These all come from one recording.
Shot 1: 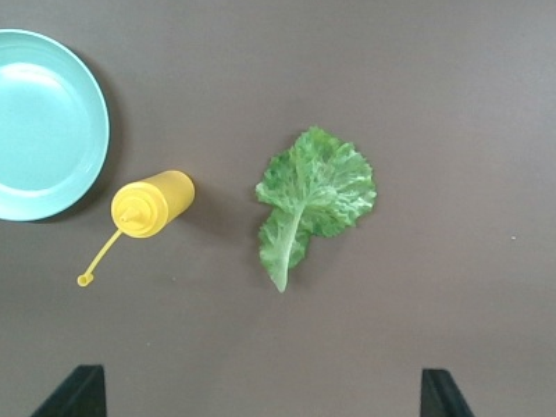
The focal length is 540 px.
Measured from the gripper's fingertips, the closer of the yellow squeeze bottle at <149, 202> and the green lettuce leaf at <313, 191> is the yellow squeeze bottle.
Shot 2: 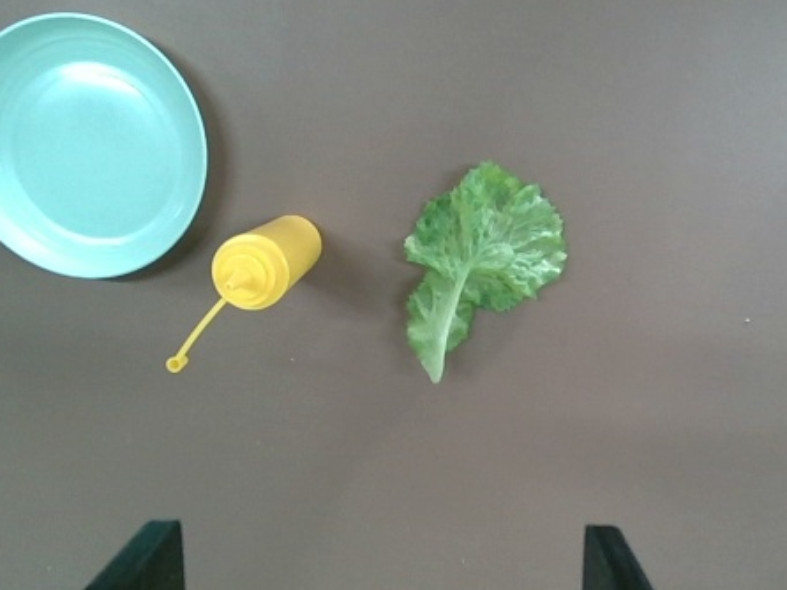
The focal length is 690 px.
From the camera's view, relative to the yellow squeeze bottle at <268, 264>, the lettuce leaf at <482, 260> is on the right.
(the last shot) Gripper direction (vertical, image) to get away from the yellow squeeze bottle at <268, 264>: down.
